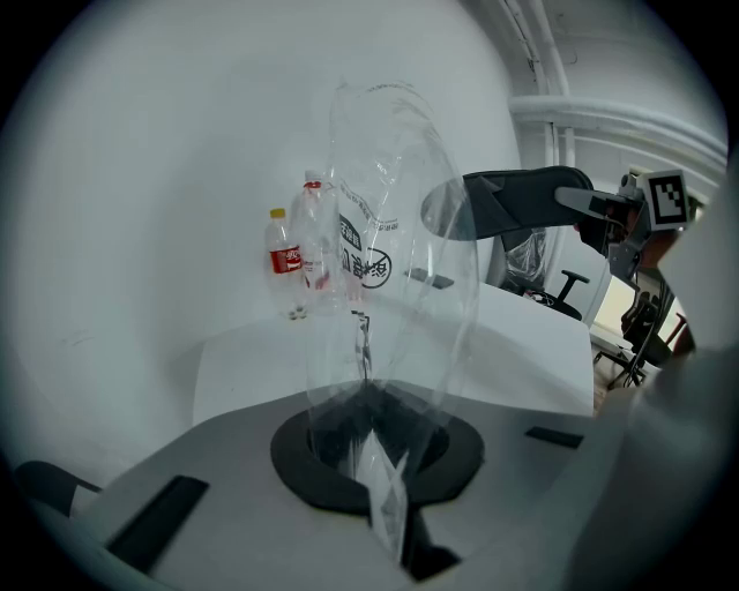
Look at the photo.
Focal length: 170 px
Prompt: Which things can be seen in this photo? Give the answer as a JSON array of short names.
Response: ["plastic bottles", "clear plastic bag", "white table", "robot gripper", "black-and-white square marker", "office chair", "pipes", "white wall"]

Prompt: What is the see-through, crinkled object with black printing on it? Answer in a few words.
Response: A clear plastic bag

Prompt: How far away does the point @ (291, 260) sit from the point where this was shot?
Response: 32.6 cm

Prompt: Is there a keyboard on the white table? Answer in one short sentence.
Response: No, there is no keyboard on the table.

